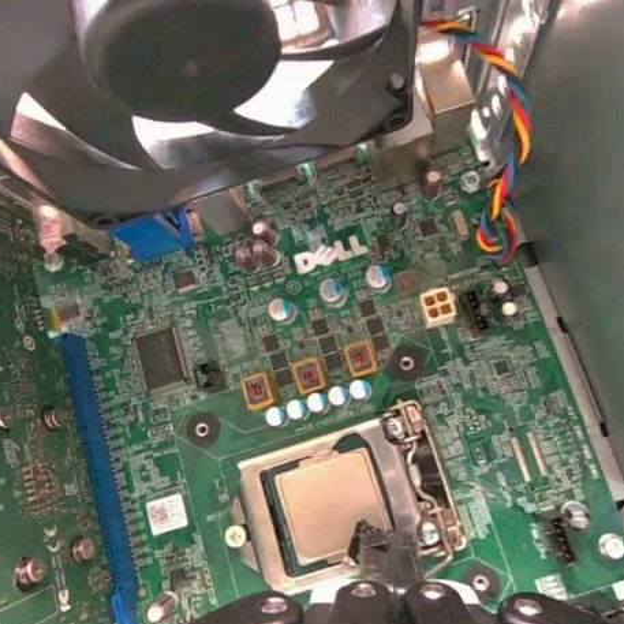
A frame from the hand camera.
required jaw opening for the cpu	32 mm
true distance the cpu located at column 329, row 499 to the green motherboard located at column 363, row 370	44 mm
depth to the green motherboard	185 mm
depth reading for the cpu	178 mm
